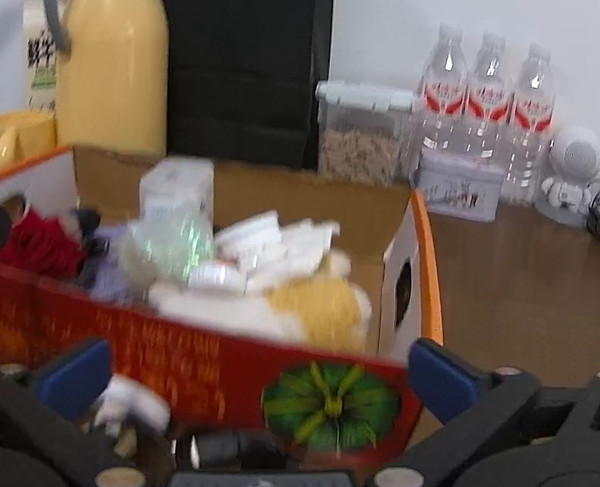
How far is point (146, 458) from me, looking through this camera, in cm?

19.7 cm

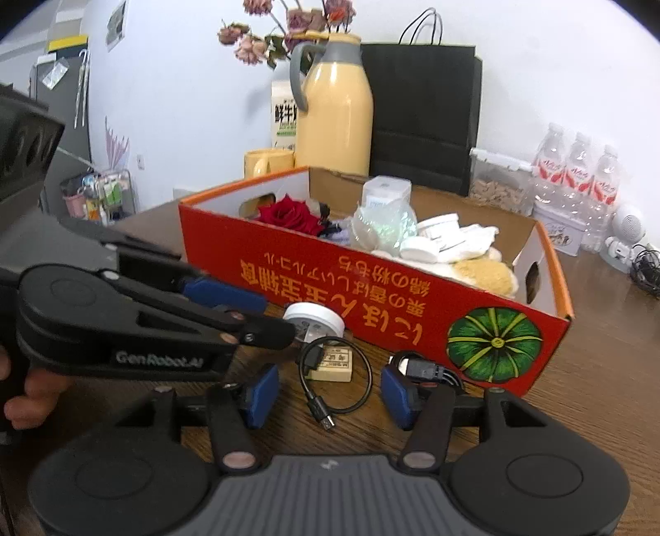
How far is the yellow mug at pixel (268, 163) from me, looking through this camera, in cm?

50.1 cm

